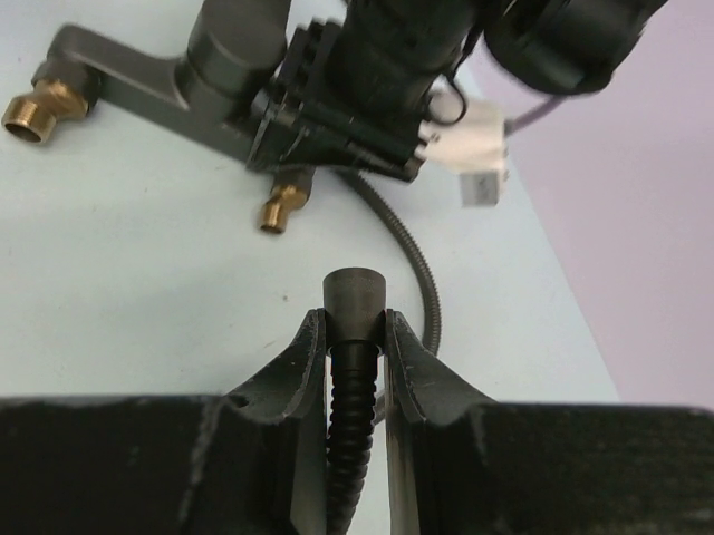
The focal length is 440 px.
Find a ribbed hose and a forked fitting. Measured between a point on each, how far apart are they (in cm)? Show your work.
Ribbed hose: at (380, 211), depth ≈ 39.6 cm
Forked fitting: at (291, 190), depth ≈ 30.8 cm
Offset across the image ≈ 6.7 cm
Depth offset = 39.6 − 30.8 = 8.8 cm
Distance = √(offset across the image² + depth offset²) = √(6.7² + 8.8²) = 11.1 cm
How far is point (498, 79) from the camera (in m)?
0.639
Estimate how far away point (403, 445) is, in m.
0.068
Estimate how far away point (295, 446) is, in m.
0.062
